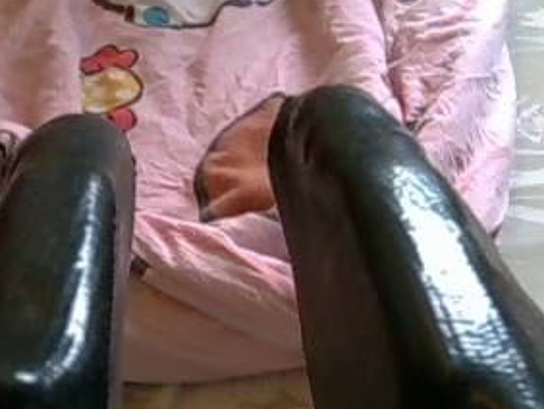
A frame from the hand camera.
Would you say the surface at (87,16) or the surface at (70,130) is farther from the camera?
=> surface at (87,16)
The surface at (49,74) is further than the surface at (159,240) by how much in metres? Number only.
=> 0.209
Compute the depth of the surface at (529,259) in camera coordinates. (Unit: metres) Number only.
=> 0.565
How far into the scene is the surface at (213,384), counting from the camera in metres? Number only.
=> 0.470
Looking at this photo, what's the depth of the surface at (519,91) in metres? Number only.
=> 0.718
